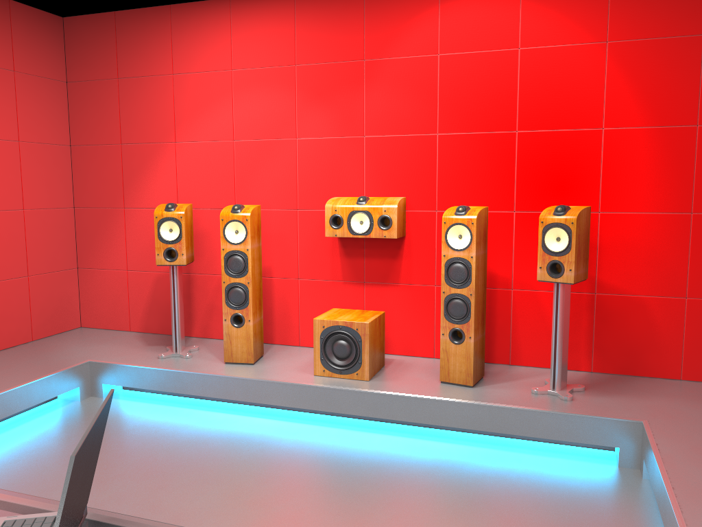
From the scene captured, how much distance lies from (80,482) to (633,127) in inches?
137

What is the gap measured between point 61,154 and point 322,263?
91.8 inches

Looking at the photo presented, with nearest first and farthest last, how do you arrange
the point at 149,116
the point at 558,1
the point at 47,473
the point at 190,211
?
1. the point at 47,473
2. the point at 558,1
3. the point at 190,211
4. the point at 149,116

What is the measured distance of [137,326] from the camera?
4.92 metres

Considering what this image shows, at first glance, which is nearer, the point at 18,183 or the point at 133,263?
the point at 18,183

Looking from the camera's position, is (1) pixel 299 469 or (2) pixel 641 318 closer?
(1) pixel 299 469

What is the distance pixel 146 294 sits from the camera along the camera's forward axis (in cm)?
486

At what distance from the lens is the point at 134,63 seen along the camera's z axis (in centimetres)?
464

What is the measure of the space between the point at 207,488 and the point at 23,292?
2590 millimetres

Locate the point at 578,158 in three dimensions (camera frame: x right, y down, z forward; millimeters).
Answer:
(1386, -636, 3698)

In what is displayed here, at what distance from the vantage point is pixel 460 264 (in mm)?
3475

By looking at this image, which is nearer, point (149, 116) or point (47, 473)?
point (47, 473)

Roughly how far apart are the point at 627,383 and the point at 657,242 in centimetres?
86

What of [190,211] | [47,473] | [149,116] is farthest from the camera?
[149,116]

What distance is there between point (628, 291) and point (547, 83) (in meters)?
1.36

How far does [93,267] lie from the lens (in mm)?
4993

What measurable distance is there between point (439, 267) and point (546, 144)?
1.02 metres

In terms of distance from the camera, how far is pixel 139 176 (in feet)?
15.6

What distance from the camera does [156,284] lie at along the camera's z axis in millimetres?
4809

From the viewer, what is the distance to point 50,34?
469 centimetres

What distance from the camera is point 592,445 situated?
330 centimetres

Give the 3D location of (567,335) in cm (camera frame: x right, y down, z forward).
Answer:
(123, 40, 343)

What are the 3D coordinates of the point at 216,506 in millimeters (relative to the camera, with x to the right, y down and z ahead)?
(-596, 1078, 2706)
